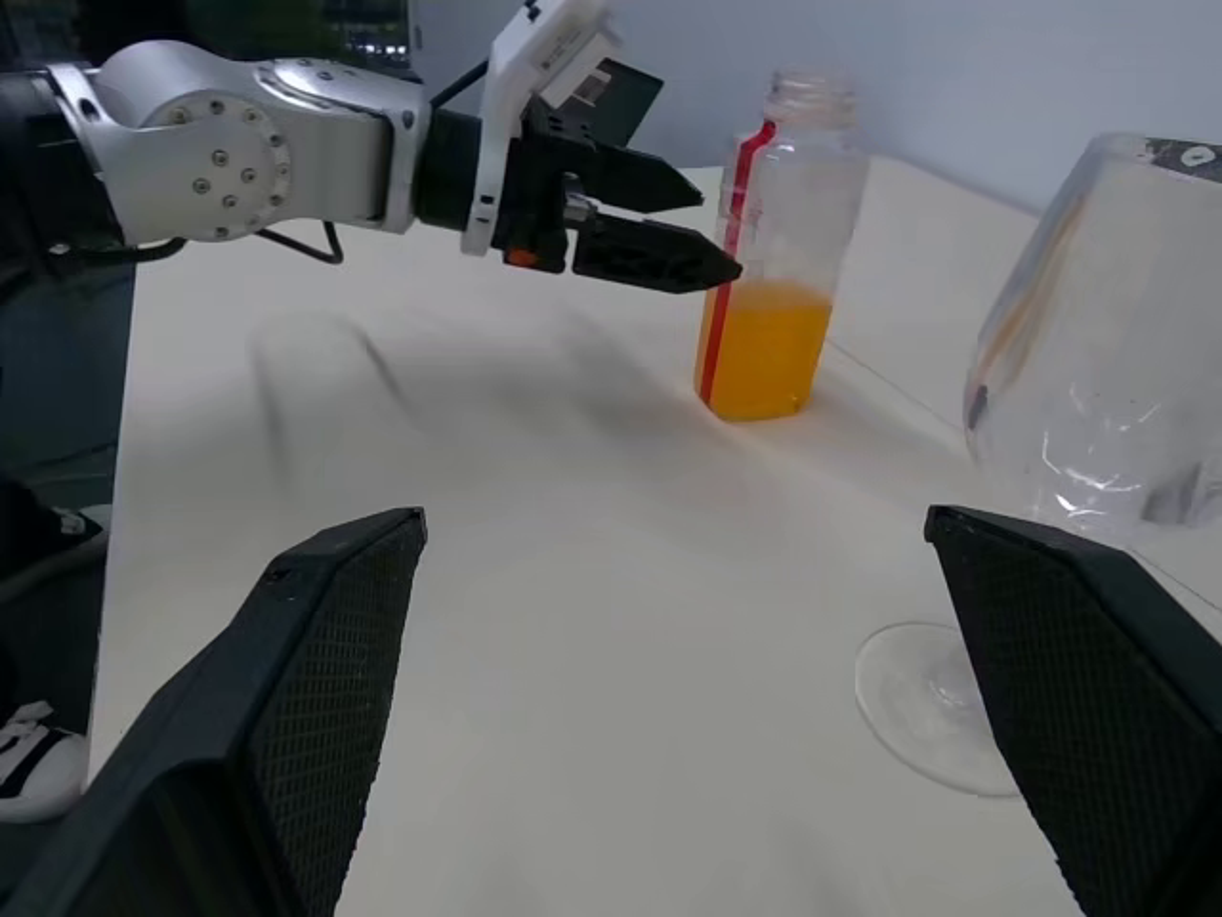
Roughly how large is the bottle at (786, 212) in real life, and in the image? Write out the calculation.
Real size: about 15.2 cm
Endpoints: (735, 420), (820, 77)
Size in the image = sqrt((820 - 735)^2 + (420 - 77)^2) = 353 px
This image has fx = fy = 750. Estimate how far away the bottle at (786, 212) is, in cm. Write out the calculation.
Distance from the camera = focal length * real size / size in the image = 750 * 15.2 / 353 = 32.3 cm
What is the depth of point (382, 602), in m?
0.085
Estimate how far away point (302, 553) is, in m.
0.078
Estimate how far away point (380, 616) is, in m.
0.084
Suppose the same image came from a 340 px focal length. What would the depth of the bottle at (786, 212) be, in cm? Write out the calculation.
Distance from the camera = focal length * real size / size in the image = 340 * 15.2 / 353 = 14.6 cm
